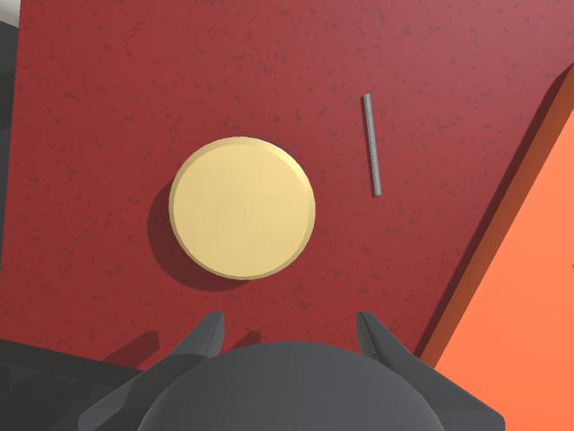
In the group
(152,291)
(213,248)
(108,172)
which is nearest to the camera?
(213,248)

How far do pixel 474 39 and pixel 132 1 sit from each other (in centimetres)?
20.5

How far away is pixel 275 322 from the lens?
0.244 metres

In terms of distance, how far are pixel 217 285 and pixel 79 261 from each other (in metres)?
0.097

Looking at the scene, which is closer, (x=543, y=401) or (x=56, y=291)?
(x=56, y=291)

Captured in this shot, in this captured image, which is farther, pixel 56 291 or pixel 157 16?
pixel 56 291

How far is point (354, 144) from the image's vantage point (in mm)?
215

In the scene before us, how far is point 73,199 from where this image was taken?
0.222m

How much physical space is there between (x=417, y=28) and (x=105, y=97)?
0.640 feet

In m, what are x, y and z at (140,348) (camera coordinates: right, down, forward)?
(-0.110, 0.100, 0.249)

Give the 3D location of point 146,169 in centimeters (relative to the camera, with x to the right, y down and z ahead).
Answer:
(-9.2, -3.0, 21.7)

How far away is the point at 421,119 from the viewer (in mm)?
211

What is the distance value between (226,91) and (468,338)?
9.55 inches

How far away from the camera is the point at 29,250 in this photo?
23.0cm

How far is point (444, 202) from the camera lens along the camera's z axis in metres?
0.224

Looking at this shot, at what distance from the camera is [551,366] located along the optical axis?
0.251 meters

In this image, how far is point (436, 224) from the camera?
22.8cm

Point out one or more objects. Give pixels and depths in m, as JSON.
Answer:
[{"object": "can", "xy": [242, 207], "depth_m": 0.188}]
